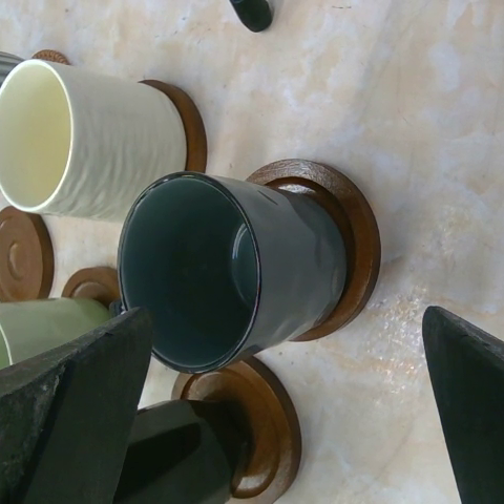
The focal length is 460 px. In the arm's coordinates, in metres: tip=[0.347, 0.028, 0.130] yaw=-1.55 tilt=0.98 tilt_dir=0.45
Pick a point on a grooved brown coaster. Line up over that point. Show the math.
Grooved brown coaster: at (21, 251)
Where the gripper would land: (402, 290)
Error right in the picture: about -0.389 m
Error up in the picture: about 0.019 m
Picture right, in the arm's axes = (cos(yaw), sin(yaw)) = (cos(-1.55), sin(-1.55)) = (0.021, -1.000)
Picture up, in the arm's axes = (-sin(yaw), cos(yaw)) = (1.000, 0.021)
Move = error right * picture right + error up * picture up = -0.389 * (0.021, -1.000) + 0.019 * (1.000, 0.021) = (0.011, 0.389) m
New position = tip + move = (0.347, 0.028) + (0.011, 0.389) = (0.358, 0.417) m
Distance to move = sqrt(0.011^2 + 0.389^2) = 0.389 m
Lined up before moving (within 0.02 m)? 0.389 >= 0.02, so no
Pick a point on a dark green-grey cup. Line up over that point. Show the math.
Dark green-grey cup: at (234, 267)
Where the gripper would land: (402, 290)
Error right in the picture: about -0.101 m
Error up in the picture: about 0.011 m
Picture right, in the arm's axes = (cos(yaw), sin(yaw)) = (cos(-1.55), sin(-1.55)) = (0.021, -1.000)
Picture up, in the arm's axes = (-sin(yaw), cos(yaw)) = (1.000, 0.021)
Move = error right * picture right + error up * picture up = -0.101 * (0.021, -1.000) + 0.011 * (1.000, 0.021) = (0.009, 0.101) m
New position = tip + move = (0.347, 0.028) + (0.009, 0.101) = (0.356, 0.129) m
Distance to move = sqrt(0.009^2 + 0.101^2) = 0.101 m
Lined up before moving (within 0.02 m)? 0.101 >= 0.02, so no
